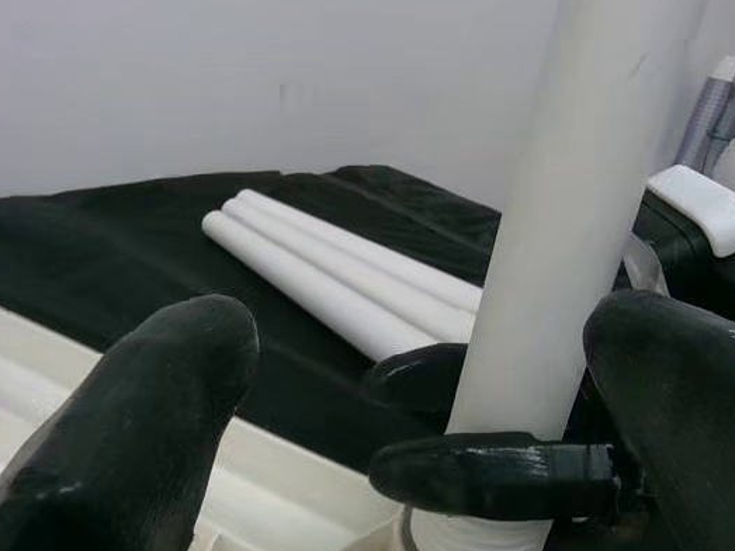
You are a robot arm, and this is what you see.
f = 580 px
camera range to the spot at (551, 153) (m) ... 0.15
sensor-to-spot at (321, 260) distance (m) ... 0.48
deeper object, the spot at (533, 276) vs the spot at (290, 111) ... spot at (290, 111)
